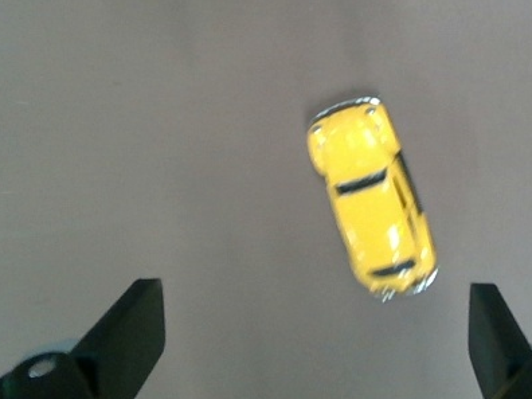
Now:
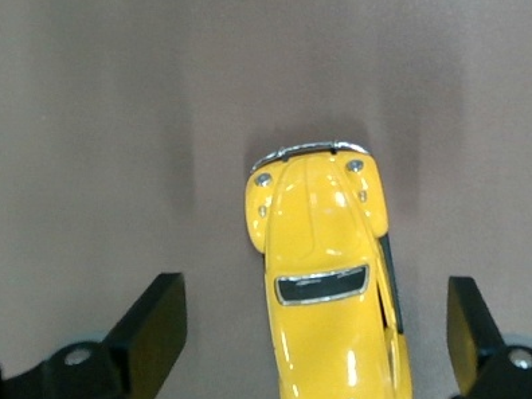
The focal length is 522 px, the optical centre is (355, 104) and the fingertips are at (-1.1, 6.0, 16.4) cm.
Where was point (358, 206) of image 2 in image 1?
[375, 136]
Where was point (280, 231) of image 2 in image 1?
[330, 158]
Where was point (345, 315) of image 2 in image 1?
[376, 198]
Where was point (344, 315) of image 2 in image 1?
[375, 198]
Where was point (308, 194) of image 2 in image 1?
[345, 134]
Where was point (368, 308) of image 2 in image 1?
[390, 193]
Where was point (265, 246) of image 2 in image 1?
[323, 170]
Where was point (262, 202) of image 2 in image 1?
[317, 143]
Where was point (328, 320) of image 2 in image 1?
[366, 203]
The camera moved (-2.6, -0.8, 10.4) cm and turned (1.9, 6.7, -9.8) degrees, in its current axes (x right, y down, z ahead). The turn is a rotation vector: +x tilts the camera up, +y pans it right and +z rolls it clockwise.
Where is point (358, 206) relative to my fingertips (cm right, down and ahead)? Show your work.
In image 1: (375, 136)
Lens distortion: small
Corrected for the turn = (375, 136) rotated by (-1.9, -6.7, 9.8) degrees = (307, 151)
Parallax in y = 151 - 206 = -55 px
Pixels from centre = 151 - 104 = 47 px
Depth = (focal length * move down - pixels from centre * move ahead) / parallax = (522 * (-0.8) - 47 * 10.4) / (-55) = (-417.6 - 488.8) / (-55) = -906.4 / (-55) = 16.5 cm
Right of the camera = (x - centre x) * depth / focal length = (358 - 355) * 16.5 / 522 = 0.1 cm
Down from the camera = (y - centre y) * depth / focal length = (206 - 104) * 16.5 / 522 = 3.2 cm
From the fingertips = (right, down, depth) - fingertips = (0.1, 3.2, 16.5) - (-1.1, 6.0, 16.4) = (1.2, -2.8, 0.1) cm
Would the fingertips close on that exact spot? no
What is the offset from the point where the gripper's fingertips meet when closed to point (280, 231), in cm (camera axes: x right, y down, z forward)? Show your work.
In image 1: (330, 158)
Lens distortion: small
Corrected for the turn = (330, 158) rotated by (-1.9, -6.7, 9.8) degrees = (258, 166)
Parallax in y = 166 - 231 = -65 px
Pixels from centre = 166 - 104 = 62 px
Depth = (focal length * move down - pixels from centre * move ahead) / parallax = (522 * (-0.8) - 62 * 10.4) / (-65) = (-417.6 - 644.8) / (-65) = -1062.4 / (-65) = 16.3 cm
Right of the camera = (x - centre x) * depth / focal length = (280 - 355) * 16.3 / 522 = -2.3 cm
Down from the camera = (y - centre y) * depth / focal length = (231 - 104) * 16.3 / 522 = 4.0 cm
From the fingertips = (right, down, depth) - fingertips = (-2.3, 4.0, 16.3) - (-1.1, 6.0, 16.4) = (-1.2, -2.0, -0.1) cm
Would the fingertips close on that exact spot? no
